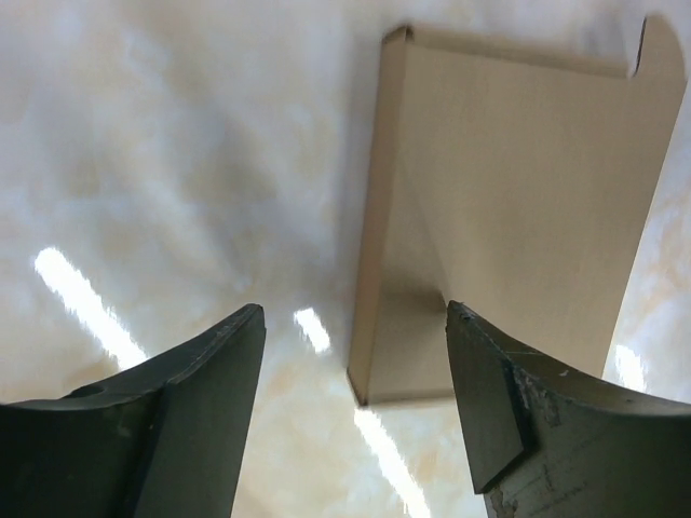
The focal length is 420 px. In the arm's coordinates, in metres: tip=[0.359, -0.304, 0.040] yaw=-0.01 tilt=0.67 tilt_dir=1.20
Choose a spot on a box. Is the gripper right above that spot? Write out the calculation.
Box: pixel (519, 155)
Where the gripper would land: (340, 294)
Offset right in the image ≈ 0.055 m
Offset up in the image ≈ 0.055 m
Image right, in the arm's axes = (cos(yaw), sin(yaw)) = (cos(-0.01), sin(-0.01)) = (1.000, -0.010)
Image up, in the arm's axes = (-sin(yaw), cos(yaw)) = (0.010, 1.000)
Move = offset right · image right + offset up · image up = 0.055 · (1.000, -0.010) + 0.055 · (0.010, 1.000) = (0.056, 0.054) m
Target = tip + move = (0.359, -0.304) + (0.056, 0.054) = (0.415, -0.250) m
Distance to move = √(0.056² + 0.054²) = 0.078 m
Lined up (within 0.02 m)? 0.078 ≥ 0.02, so no
